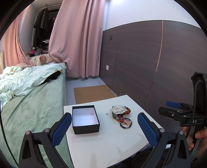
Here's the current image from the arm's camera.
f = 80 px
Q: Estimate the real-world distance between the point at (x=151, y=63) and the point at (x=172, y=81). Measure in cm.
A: 28.5 centimeters.
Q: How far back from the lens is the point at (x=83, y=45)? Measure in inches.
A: 54.6 inches.
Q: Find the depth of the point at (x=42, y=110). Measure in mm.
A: 342 millimeters.
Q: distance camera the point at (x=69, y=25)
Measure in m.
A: 1.079 meters.
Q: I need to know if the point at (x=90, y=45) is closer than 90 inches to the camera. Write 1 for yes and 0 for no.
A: 1
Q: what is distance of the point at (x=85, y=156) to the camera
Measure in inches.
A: 7.8 inches.
